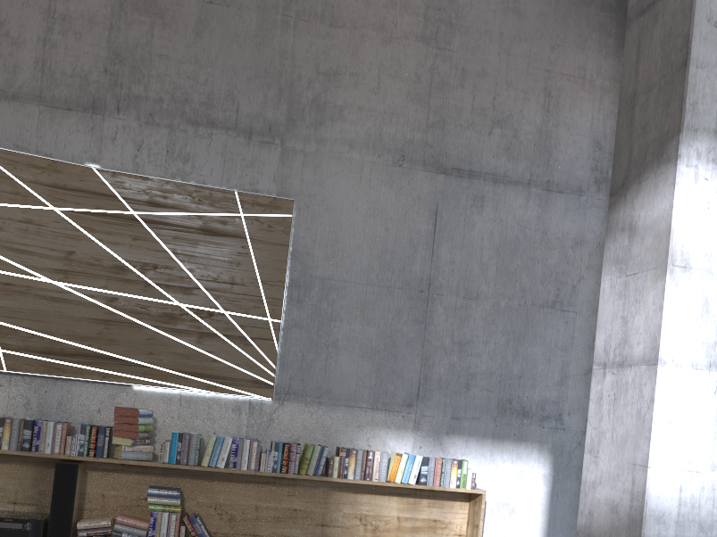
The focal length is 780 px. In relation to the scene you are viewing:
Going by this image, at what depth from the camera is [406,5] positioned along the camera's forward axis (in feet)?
21.3

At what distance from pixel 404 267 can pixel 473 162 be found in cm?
102

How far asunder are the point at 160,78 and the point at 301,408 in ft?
8.65

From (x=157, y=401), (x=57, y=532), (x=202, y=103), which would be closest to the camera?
(x=57, y=532)

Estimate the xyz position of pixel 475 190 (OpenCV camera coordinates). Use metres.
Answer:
(0.93, -0.61, 6.37)

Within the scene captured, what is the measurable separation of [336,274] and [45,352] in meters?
2.17

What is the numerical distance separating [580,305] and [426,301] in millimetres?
1307

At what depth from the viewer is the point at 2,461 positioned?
17.7 ft

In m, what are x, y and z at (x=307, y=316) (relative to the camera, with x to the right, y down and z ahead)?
(-0.39, 0.36, 5.96)

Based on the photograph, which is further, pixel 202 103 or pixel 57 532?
pixel 202 103

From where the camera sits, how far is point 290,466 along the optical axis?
5490mm

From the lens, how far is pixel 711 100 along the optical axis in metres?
2.93

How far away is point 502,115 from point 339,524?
137 inches

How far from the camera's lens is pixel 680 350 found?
2769 mm

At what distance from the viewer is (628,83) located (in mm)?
3365

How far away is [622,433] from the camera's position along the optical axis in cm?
290

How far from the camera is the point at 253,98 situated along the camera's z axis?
20.1 ft

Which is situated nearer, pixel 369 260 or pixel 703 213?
pixel 703 213

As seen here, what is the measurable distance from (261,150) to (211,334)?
1442 millimetres

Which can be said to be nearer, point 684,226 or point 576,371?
point 684,226

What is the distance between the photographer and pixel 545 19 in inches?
264

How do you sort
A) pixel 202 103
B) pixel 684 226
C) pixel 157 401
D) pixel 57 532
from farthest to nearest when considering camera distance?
pixel 202 103 > pixel 157 401 > pixel 57 532 > pixel 684 226

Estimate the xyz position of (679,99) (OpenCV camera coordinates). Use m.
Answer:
(1.16, -0.60, 2.94)
